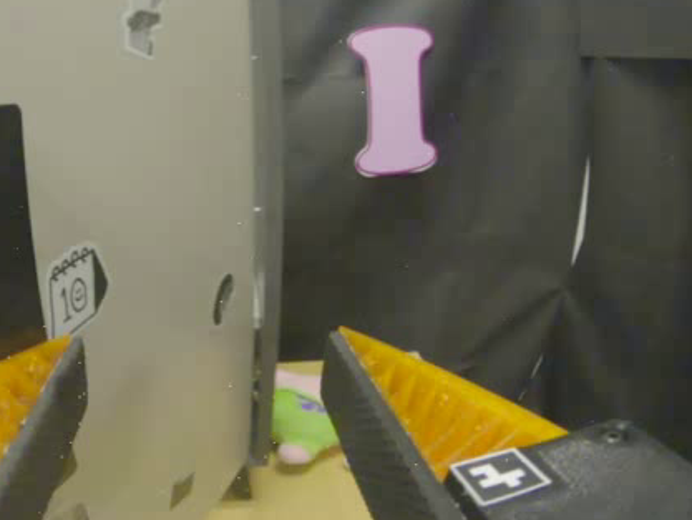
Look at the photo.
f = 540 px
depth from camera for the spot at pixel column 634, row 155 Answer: The camera is 36.7 inches from the spot at pixel column 634, row 155.
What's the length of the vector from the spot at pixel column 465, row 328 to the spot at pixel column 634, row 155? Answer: 21.5 inches
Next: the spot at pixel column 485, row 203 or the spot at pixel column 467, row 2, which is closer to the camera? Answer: That's the spot at pixel column 467, row 2.
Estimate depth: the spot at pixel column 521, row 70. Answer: Approximately 38.1 inches.
